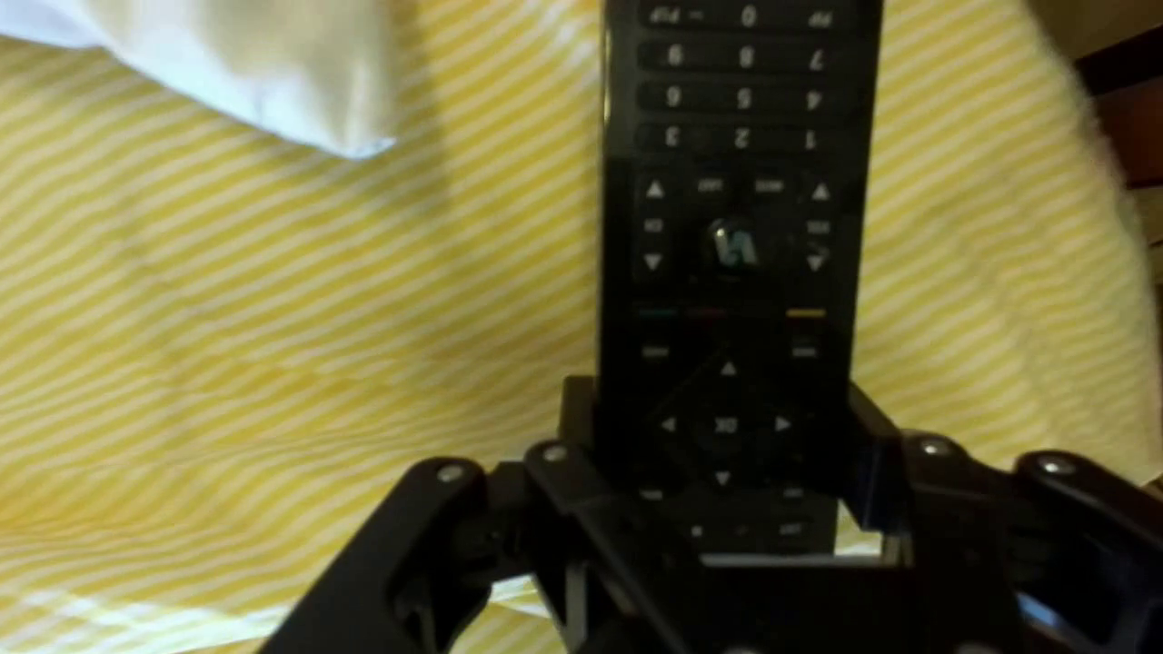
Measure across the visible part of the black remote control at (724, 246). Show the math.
True span ≈ 5.3 cm
Endpoints: (603, 243), (859, 250)
Apparent span = √((859 − 603)² + (250 − 243)²) = 256 px
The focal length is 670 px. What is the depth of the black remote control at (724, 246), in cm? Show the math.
Depth = focal length × true span ÷ apparent span = 670 × 5.3 ÷ 256 = 13.9 cm
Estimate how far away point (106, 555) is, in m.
0.236
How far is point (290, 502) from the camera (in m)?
0.238
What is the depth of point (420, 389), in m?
0.245
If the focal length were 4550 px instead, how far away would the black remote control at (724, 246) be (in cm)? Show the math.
Depth = focal length × true span ÷ apparent span = 4550 × 5.3 ÷ 256 = 94.2 cm
